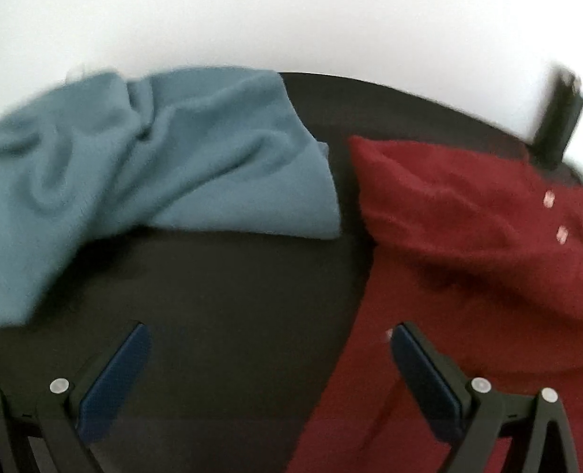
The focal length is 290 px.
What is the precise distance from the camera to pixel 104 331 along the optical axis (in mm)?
129

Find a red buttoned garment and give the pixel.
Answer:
[489,275]

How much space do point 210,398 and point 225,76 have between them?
0.852ft

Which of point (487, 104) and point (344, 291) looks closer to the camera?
point (344, 291)

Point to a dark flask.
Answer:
[560, 124]

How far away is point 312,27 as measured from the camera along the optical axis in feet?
1.097

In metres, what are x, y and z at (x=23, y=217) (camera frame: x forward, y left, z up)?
(0.132, 0.180, 0.013)

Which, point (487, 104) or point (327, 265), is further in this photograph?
point (487, 104)

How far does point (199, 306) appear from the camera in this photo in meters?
0.150

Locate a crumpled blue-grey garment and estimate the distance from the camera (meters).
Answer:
(144,181), 0.187 meters

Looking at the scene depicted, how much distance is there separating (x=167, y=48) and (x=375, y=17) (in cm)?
32.0

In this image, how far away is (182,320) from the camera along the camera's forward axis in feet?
0.468

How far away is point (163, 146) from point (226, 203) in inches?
2.86

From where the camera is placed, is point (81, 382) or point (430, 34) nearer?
point (81, 382)

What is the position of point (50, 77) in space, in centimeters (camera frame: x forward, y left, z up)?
(35.9, 47.6, 32.8)

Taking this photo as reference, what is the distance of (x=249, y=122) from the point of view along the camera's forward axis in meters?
0.228

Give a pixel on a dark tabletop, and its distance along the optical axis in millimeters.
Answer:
[229, 294], 157 millimeters

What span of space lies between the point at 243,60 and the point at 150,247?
346 mm

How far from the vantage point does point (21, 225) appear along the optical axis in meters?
0.131

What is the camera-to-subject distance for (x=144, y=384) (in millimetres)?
116

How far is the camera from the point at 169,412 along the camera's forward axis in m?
0.110
